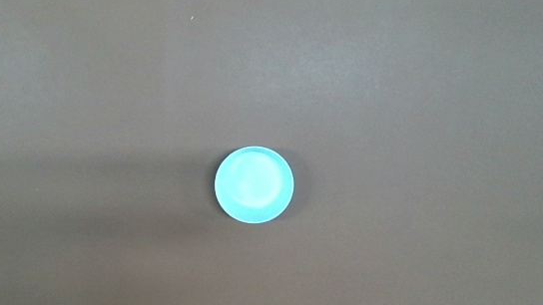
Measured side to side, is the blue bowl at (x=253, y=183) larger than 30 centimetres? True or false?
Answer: false
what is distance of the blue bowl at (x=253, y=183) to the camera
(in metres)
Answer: 0.618 metres
